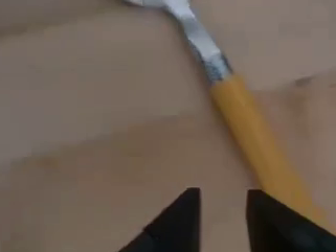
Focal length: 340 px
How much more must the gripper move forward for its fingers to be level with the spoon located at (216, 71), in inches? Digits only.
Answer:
2
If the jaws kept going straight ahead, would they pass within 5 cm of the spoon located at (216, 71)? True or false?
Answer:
True
